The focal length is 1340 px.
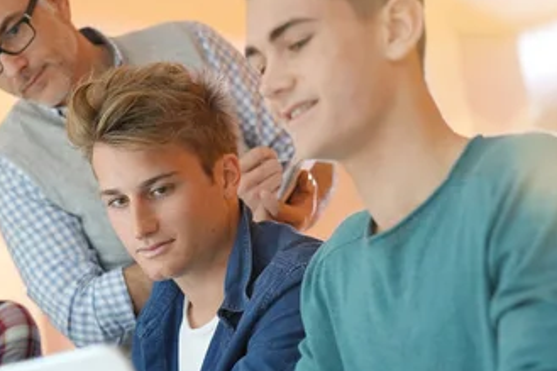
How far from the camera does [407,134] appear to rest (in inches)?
51.4

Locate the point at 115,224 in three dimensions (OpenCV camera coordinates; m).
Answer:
(-0.21, 0.05, 1.71)

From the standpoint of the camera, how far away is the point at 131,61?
5.88 feet

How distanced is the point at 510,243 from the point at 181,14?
72 centimetres

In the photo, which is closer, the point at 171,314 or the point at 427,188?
the point at 427,188

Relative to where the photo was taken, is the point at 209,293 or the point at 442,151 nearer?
the point at 442,151

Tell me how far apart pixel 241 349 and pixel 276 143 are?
256mm

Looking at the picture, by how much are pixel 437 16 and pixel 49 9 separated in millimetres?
715

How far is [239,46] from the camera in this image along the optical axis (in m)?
1.58

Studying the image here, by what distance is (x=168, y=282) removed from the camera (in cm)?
175

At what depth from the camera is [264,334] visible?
1.56 m

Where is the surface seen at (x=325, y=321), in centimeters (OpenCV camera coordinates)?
(5, 14, 140)

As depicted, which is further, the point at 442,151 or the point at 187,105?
the point at 187,105

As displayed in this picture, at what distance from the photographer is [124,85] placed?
167 centimetres

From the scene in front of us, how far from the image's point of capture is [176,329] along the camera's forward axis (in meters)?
1.74

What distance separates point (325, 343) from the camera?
1.39 meters

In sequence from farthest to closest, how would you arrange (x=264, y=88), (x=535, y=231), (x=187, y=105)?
(x=187, y=105) → (x=264, y=88) → (x=535, y=231)

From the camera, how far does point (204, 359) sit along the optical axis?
1666 millimetres

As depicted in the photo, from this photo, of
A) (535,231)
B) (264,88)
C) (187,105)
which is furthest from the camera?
(187,105)

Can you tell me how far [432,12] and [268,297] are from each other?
402 mm

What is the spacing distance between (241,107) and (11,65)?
14.8 inches

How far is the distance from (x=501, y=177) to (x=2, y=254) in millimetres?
984

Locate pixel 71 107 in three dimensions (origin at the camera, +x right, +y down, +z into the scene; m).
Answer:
(-0.26, -0.10, 1.68)
